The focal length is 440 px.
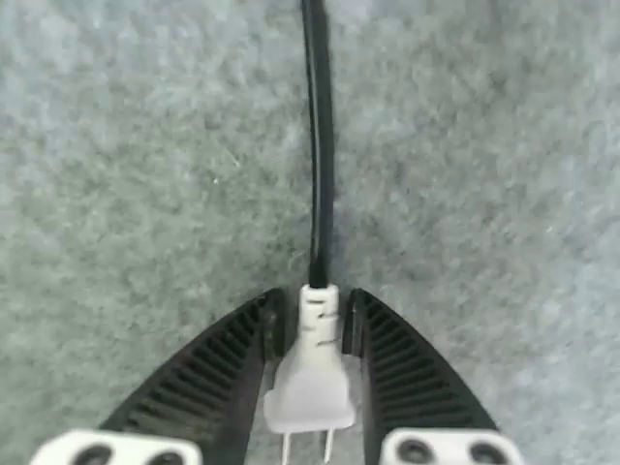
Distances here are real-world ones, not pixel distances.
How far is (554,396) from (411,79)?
11.9 cm

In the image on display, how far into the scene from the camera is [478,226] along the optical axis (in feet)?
0.411

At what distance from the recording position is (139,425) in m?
0.078

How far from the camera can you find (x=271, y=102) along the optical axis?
103 millimetres

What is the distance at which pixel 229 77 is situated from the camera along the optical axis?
0.099 m

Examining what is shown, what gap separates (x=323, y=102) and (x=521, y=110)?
2.17 inches

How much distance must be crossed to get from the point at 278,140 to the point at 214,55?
0.076 feet

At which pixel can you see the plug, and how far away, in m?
(308,388), 0.115 m

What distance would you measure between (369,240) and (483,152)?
0.039 metres

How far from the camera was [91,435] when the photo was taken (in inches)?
2.85

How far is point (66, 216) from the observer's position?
0.328ft

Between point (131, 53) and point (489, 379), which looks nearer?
point (131, 53)

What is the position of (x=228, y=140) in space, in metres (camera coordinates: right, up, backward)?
(-0.022, 0.022, -0.103)

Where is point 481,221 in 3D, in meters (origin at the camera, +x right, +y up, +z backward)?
(0.046, 0.003, -0.125)

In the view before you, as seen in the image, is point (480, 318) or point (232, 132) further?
point (480, 318)

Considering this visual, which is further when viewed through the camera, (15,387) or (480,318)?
(480,318)

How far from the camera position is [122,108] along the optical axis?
0.316 ft

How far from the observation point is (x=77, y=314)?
10.7 cm
